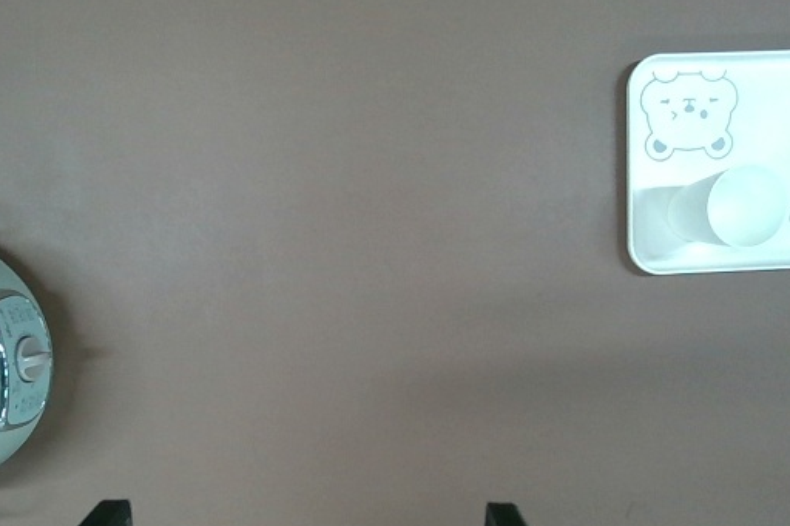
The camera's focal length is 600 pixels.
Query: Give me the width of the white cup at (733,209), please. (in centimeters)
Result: 6.7 centimeters
